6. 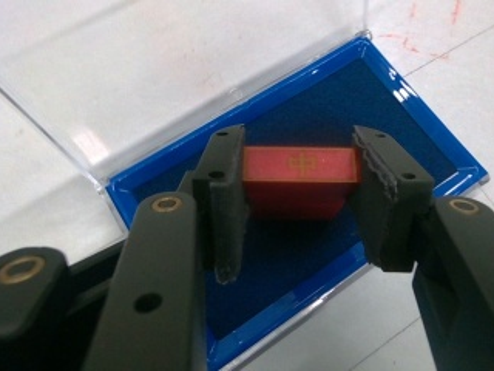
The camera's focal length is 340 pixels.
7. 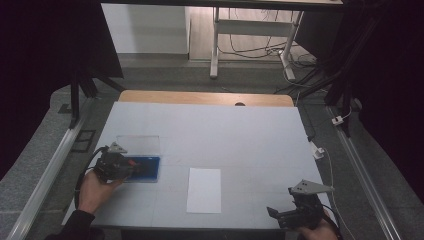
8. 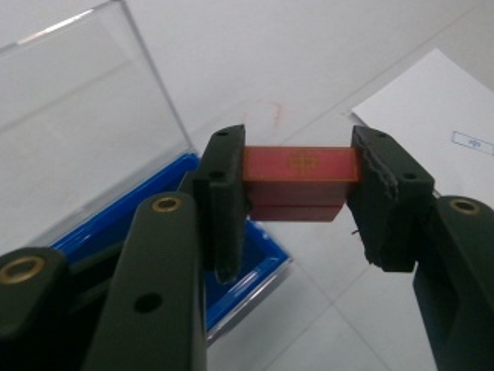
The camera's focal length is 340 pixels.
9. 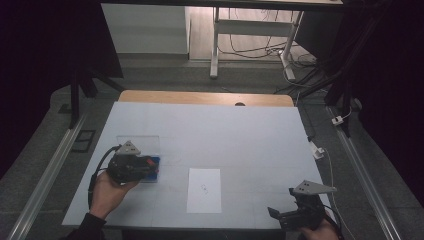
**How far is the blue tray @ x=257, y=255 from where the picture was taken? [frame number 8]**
~17.2 centimetres

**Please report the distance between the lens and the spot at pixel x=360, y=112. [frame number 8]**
~22.9 centimetres

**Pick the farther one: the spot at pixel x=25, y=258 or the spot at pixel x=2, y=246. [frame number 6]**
the spot at pixel x=2, y=246

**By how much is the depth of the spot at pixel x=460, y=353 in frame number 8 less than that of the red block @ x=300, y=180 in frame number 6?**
4.0 centimetres

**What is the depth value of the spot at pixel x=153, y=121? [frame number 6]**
~16.3 centimetres

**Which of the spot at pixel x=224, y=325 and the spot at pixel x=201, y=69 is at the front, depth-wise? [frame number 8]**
the spot at pixel x=224, y=325

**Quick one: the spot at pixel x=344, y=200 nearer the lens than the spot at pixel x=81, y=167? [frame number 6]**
yes

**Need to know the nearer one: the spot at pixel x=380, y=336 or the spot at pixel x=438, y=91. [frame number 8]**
the spot at pixel x=380, y=336

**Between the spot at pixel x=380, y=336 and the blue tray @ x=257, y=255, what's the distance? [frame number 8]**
~7.7 centimetres

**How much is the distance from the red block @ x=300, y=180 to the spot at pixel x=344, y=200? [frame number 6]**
~2.1 centimetres

